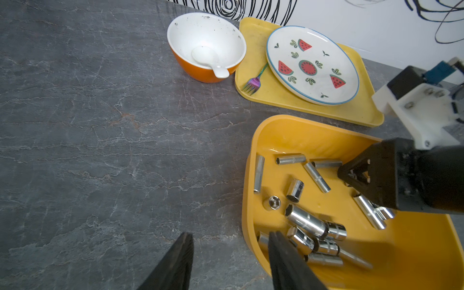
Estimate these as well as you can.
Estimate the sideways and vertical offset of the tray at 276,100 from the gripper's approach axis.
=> right by 8.4 cm and up by 2.6 cm
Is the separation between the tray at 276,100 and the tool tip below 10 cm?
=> no
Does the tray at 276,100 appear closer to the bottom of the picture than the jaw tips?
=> no
